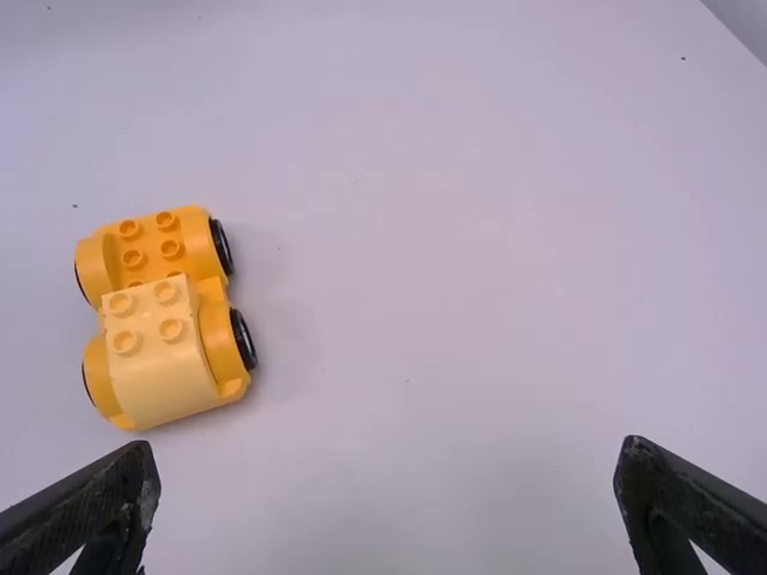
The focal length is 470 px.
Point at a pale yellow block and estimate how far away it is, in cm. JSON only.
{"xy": [163, 382], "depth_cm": 16.8}
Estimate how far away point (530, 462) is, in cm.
19.5
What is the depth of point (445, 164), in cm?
26.3
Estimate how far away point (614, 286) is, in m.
0.23
